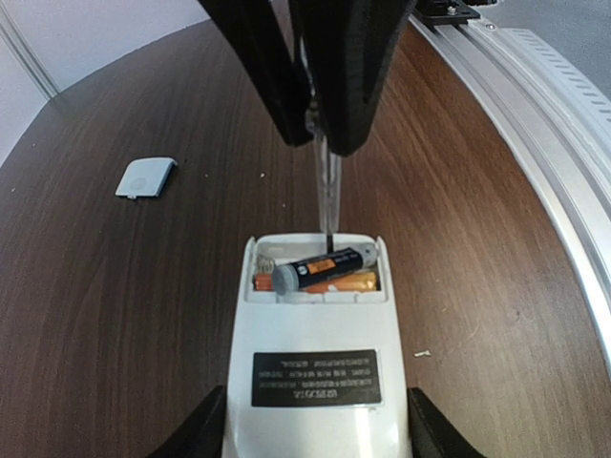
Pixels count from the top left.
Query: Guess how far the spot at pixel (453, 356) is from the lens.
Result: around 4.6 in
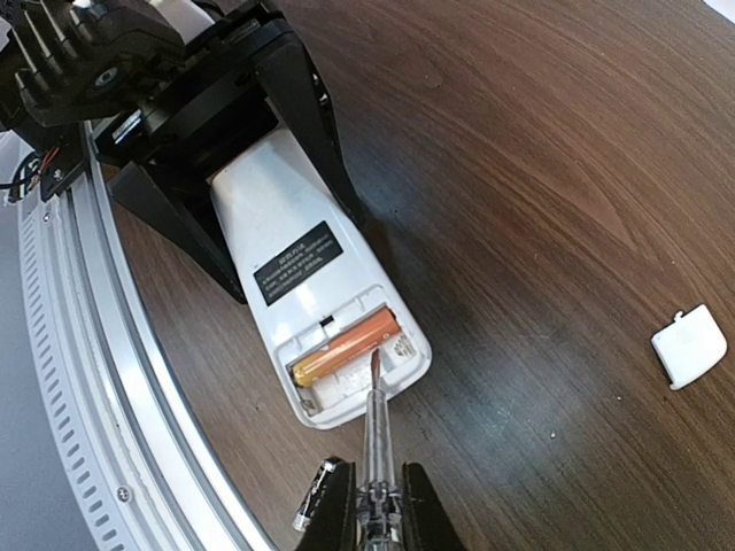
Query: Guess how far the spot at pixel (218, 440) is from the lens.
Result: around 7.8 in
